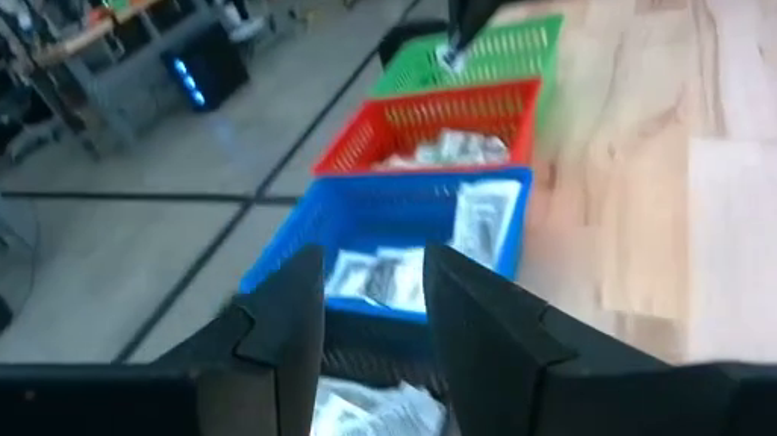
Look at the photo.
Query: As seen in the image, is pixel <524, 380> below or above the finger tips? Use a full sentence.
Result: Pixel <524, 380> appears below the finger tips in the image.
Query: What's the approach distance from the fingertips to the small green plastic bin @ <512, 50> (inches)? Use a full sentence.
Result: Depth-wise, along the approach, the small green plastic bin @ <512, 50> lies in front of the fingers by 14.8 in.
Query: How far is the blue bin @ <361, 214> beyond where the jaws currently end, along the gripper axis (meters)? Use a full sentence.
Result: Measured along the approach axis, the fingertips are short of the blue bin @ <361, 214> by 0.240 m.
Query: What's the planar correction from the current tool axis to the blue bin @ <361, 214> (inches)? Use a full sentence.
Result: The sideways and vertical offset from the gripper's axis to the blue bin @ <361, 214> is 0.4 in right and 3.6 in down.
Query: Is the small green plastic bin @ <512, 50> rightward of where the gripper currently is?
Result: Yes
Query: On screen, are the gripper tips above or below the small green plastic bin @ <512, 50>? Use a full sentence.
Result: The gripper tips appear below the small green plastic bin @ <512, 50> in the photo.
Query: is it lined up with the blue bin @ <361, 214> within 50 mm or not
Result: No
